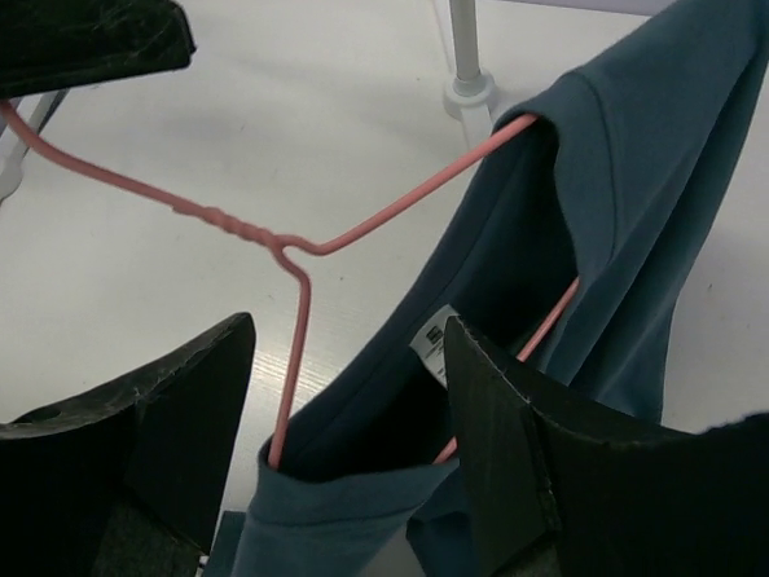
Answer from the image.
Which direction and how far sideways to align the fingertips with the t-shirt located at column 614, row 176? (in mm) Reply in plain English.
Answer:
The lateral move that lines the hand up with the t-shirt located at column 614, row 176 is 99 millimeters to the right.
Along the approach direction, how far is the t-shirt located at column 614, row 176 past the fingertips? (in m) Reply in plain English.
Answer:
Only counting the approach direction, the t-shirt located at column 614, row 176 is forward of the fingertip plane by 0.067 meters.
